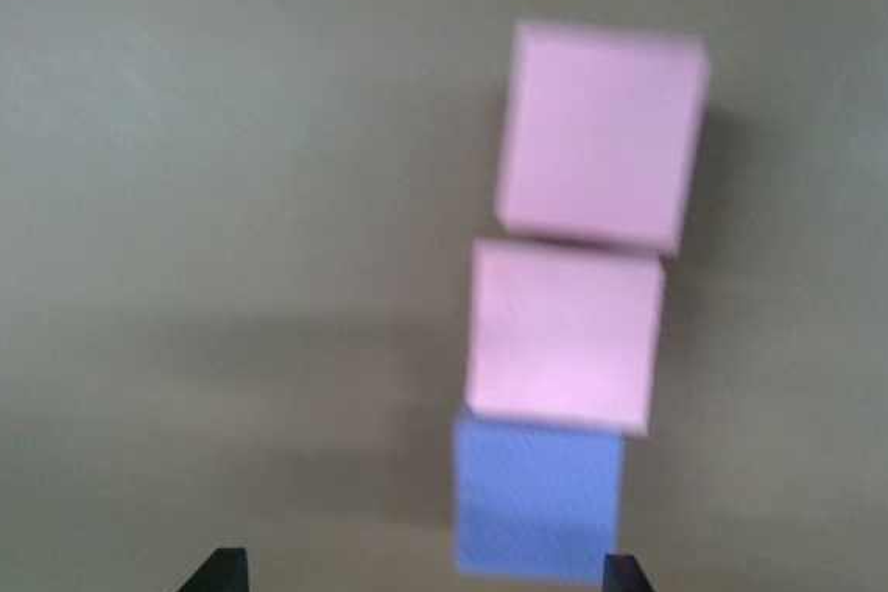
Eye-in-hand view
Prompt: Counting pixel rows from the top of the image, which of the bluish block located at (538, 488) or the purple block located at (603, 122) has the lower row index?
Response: the purple block

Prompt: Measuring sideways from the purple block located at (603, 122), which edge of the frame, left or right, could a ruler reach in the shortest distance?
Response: right

